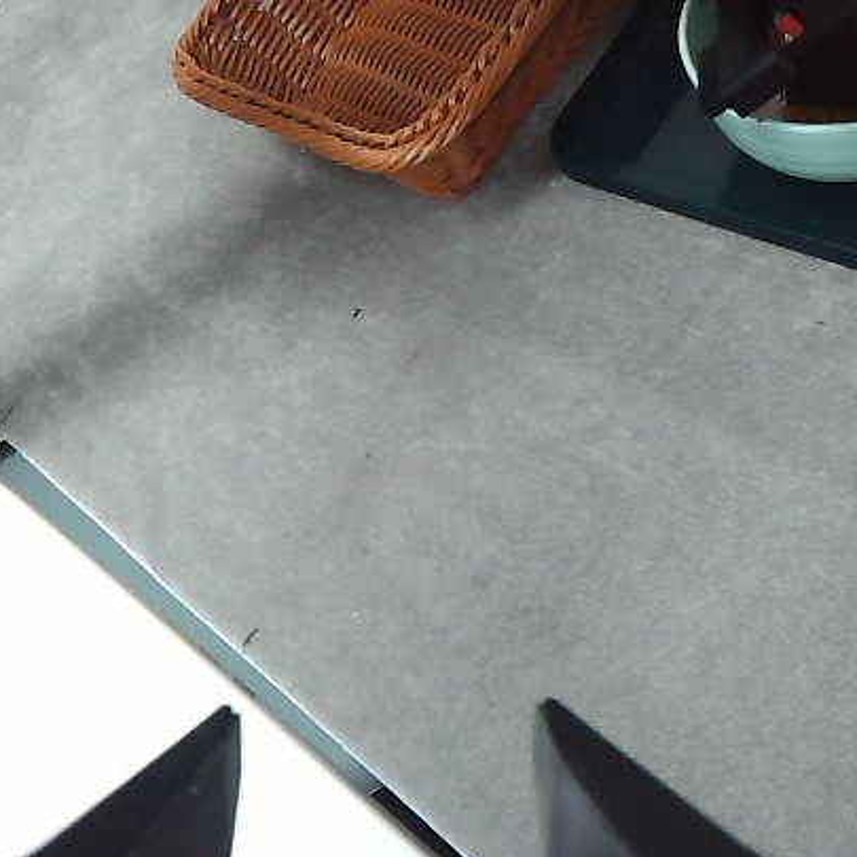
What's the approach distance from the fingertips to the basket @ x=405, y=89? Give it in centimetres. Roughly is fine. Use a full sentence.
Moving straight along its axis, the tool tip reaches the level of the basket @ x=405, y=89 after 41 centimetres.

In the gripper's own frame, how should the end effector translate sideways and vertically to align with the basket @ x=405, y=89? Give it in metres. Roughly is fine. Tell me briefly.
The gripper should go 0.01 metres right and 0.09 metres up.

